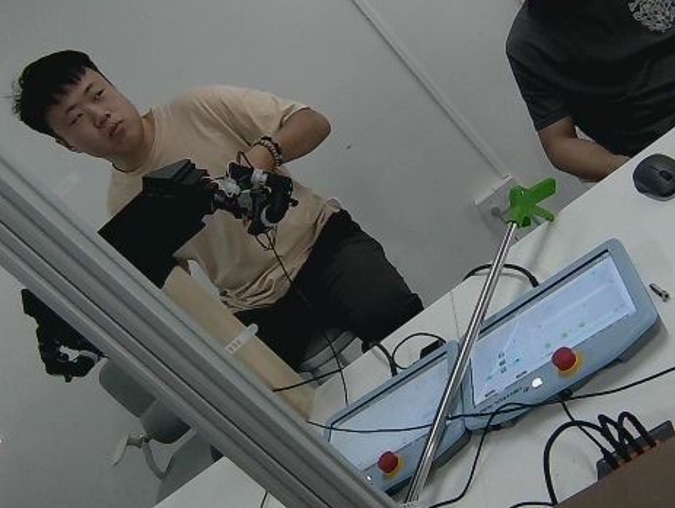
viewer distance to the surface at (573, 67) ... 1.5m.
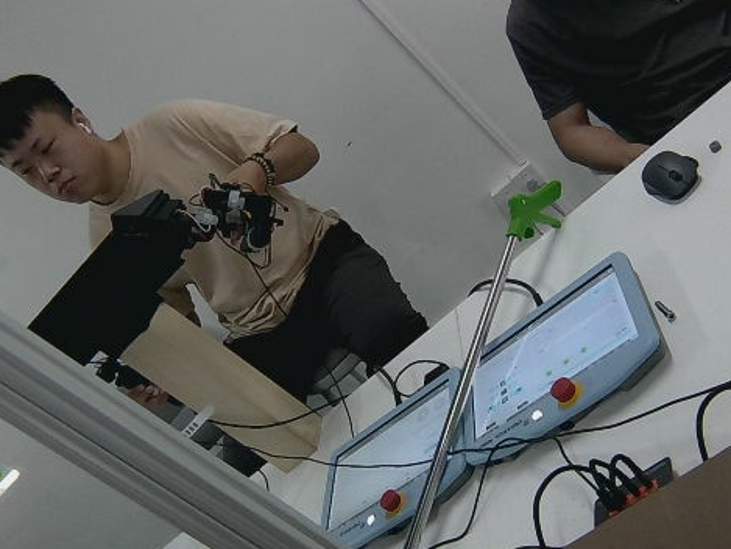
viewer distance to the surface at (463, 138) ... 2.4m.
